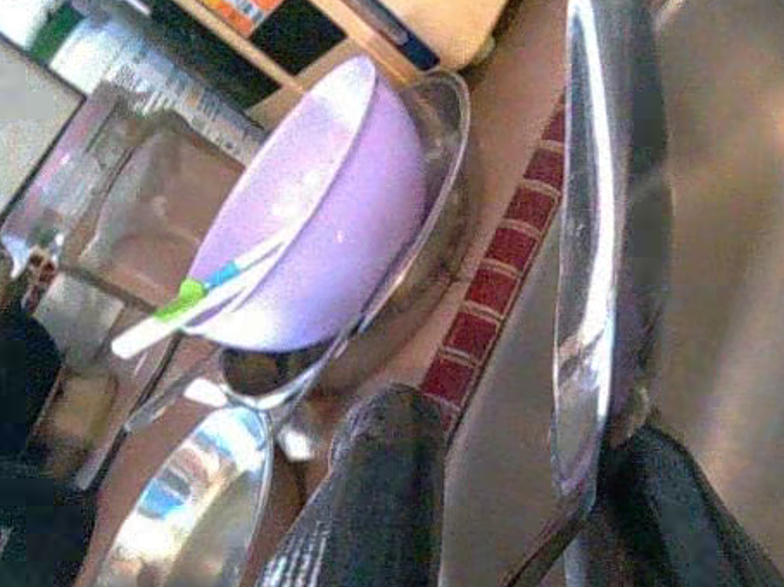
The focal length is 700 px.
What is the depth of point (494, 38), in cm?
35.4
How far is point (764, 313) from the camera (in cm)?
32.7
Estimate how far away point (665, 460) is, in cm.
7.3
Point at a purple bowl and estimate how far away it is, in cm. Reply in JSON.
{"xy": [334, 182], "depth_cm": 25.1}
